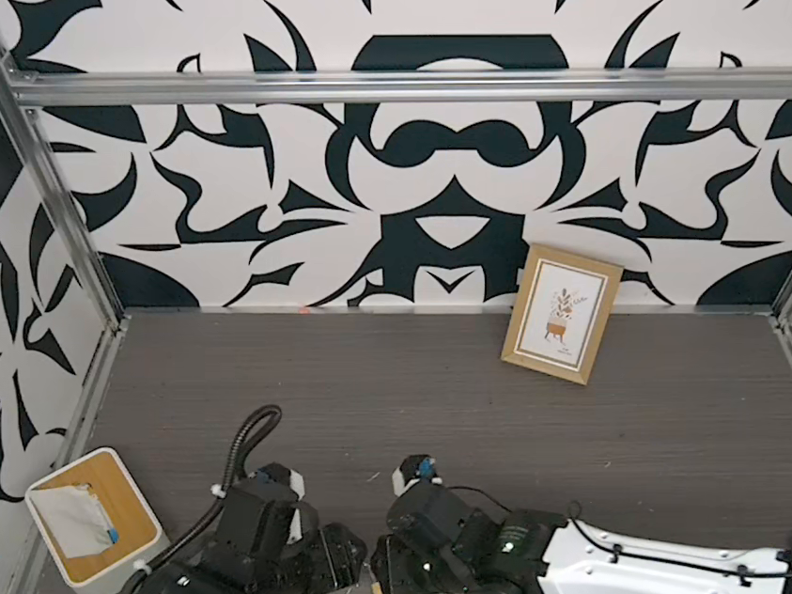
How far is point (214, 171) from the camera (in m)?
1.077
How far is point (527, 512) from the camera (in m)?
0.630
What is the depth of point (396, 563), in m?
0.736
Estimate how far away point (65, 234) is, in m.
1.115
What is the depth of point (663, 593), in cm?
52.2
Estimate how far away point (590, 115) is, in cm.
101.1
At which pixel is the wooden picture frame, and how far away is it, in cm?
(558, 304), 111.8 cm
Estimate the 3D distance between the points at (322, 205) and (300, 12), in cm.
29.9
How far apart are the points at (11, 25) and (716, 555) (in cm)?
101.3
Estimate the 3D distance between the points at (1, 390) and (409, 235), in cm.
63.9
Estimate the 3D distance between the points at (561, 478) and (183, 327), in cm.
69.7
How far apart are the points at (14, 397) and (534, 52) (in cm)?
85.5
